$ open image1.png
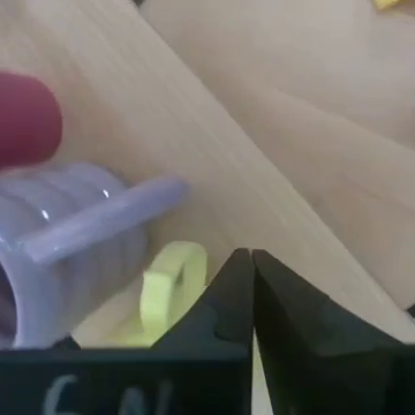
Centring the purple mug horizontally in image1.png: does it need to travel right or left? Right
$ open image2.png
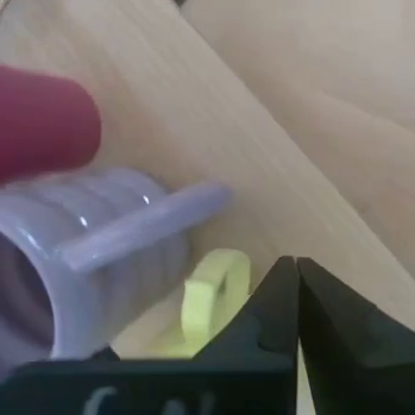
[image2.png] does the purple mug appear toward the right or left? Left
